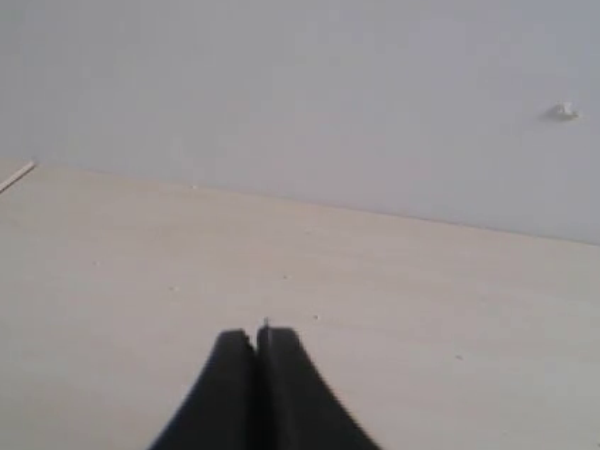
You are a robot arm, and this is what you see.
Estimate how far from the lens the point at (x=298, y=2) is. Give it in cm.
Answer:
63.3 centimetres
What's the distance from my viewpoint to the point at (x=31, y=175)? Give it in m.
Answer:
0.735 metres
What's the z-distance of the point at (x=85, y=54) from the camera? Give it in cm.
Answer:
68.7 centimetres
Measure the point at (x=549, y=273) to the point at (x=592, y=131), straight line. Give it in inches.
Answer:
5.3 inches
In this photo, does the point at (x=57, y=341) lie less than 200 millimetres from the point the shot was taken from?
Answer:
No
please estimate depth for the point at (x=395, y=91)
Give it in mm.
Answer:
663 millimetres
